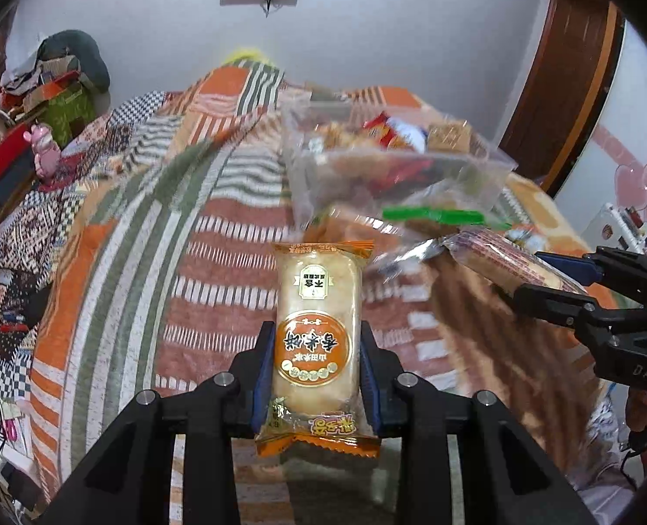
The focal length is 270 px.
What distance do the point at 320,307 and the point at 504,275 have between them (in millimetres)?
107

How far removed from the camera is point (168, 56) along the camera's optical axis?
0.96 meters

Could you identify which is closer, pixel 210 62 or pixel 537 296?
pixel 537 296

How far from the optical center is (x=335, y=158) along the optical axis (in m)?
0.20

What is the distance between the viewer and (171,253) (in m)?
0.21

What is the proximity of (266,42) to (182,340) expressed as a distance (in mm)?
1587

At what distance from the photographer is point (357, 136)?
0.25 metres

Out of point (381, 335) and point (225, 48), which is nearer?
point (381, 335)

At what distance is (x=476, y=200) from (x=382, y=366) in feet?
0.87

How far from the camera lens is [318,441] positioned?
0.09 metres

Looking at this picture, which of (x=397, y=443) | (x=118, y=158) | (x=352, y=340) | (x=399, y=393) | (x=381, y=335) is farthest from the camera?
(x=118, y=158)

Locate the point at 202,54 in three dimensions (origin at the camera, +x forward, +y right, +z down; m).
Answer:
(1.030, -0.664, -1.154)

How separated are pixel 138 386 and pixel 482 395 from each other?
198 mm

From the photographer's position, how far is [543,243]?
190 millimetres

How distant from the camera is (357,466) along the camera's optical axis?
115 mm

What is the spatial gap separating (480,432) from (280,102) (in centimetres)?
61.9

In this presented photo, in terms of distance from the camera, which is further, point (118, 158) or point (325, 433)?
point (118, 158)

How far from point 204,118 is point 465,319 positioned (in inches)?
23.76

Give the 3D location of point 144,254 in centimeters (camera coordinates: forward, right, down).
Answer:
(20.3, -16.2, -0.7)

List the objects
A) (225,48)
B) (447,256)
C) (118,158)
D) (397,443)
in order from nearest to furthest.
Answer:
(397,443) → (447,256) → (118,158) → (225,48)

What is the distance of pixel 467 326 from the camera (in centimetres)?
17.1

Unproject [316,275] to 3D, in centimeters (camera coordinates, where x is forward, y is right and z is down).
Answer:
(11.6, -0.3, 0.6)

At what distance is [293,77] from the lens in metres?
1.30
